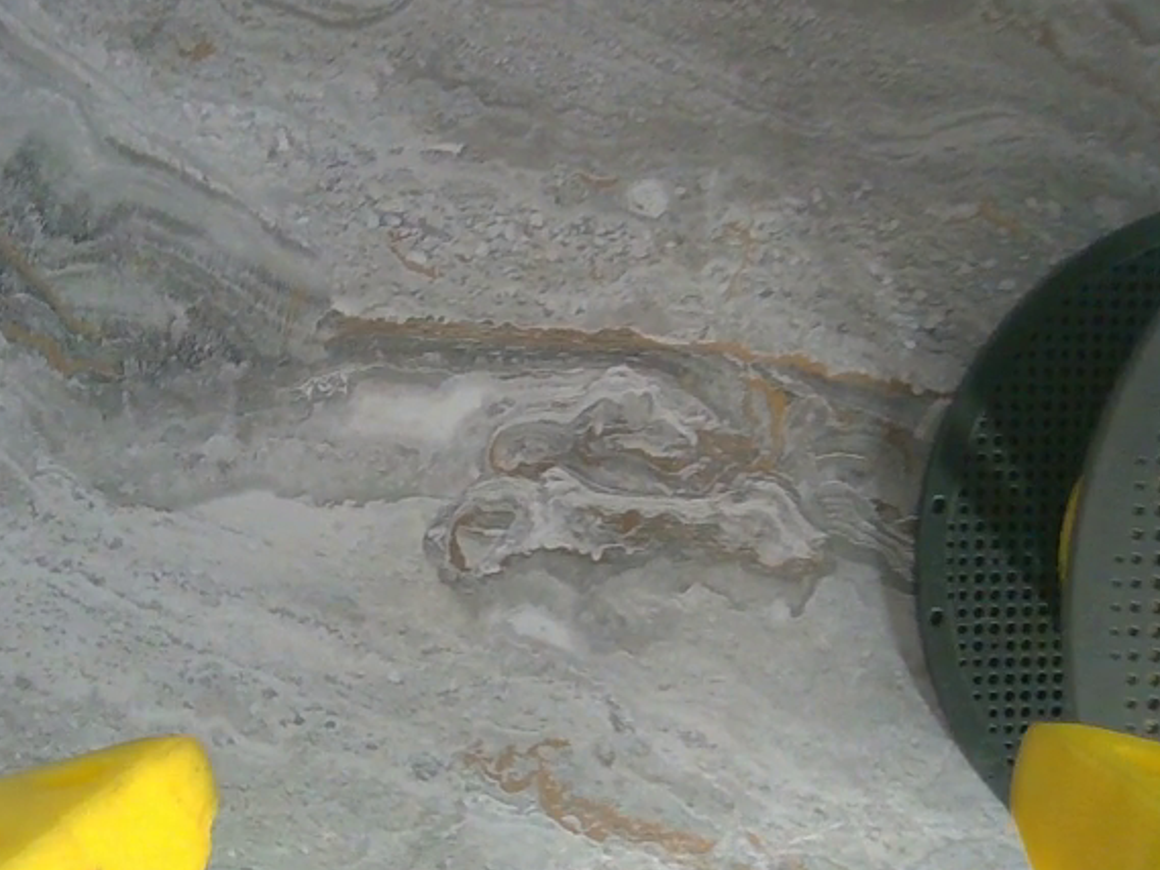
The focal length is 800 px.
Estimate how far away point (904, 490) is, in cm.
21.5
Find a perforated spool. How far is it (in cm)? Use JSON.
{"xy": [1016, 430], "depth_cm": 21.2}
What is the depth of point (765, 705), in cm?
21.5
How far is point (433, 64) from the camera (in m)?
0.204
